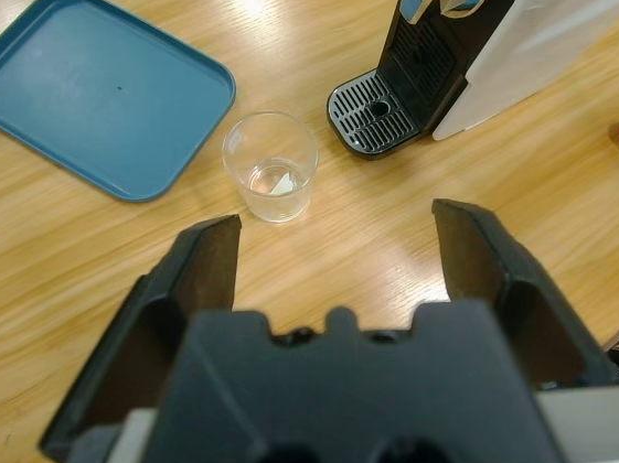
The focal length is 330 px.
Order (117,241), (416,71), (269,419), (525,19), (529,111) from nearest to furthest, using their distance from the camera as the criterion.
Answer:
(269,419) → (525,19) → (416,71) → (117,241) → (529,111)

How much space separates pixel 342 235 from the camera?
0.33 m

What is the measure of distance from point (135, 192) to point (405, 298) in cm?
27.9

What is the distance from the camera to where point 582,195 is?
13.71 inches

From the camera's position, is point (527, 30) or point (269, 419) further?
point (527, 30)

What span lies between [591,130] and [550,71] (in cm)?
11.2

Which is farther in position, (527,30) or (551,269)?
(551,269)

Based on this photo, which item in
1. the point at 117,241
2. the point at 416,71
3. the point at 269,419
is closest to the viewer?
the point at 269,419

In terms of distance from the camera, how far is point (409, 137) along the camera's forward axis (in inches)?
13.02

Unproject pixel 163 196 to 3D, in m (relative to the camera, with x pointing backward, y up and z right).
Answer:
(-0.326, 0.033, -0.139)

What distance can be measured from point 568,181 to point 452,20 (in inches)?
9.66

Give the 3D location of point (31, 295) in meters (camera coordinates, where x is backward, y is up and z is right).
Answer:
(-0.299, -0.057, -0.243)

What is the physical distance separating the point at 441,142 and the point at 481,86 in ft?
0.30

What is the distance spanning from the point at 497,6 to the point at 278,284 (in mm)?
264

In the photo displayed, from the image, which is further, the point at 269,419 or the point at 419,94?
the point at 419,94

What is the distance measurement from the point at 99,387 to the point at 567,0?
1.005 ft

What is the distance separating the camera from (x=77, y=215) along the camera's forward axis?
0.32 metres

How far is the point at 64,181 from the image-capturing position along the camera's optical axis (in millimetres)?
325

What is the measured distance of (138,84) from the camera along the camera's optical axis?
0.35 meters

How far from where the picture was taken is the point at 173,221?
32.1 centimetres

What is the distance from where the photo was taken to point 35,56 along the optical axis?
0.35 m

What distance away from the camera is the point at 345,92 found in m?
0.34

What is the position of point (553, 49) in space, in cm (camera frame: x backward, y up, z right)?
(-26.5, 15.5, 20.6)
